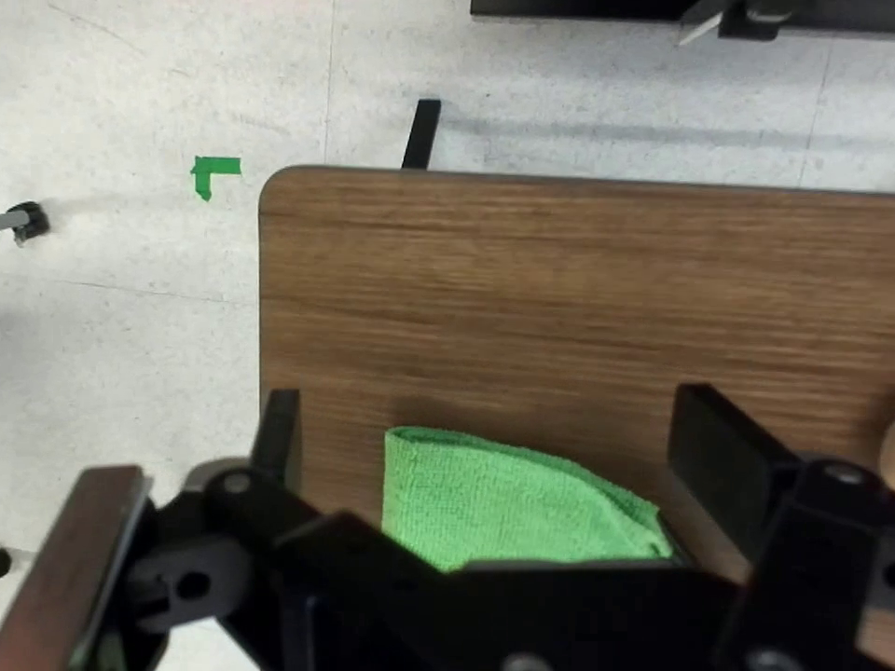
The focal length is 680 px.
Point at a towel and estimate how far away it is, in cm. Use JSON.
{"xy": [488, 499], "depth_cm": 27.9}
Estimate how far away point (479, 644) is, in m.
0.07
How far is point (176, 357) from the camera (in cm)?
109.7
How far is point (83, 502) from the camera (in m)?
0.10
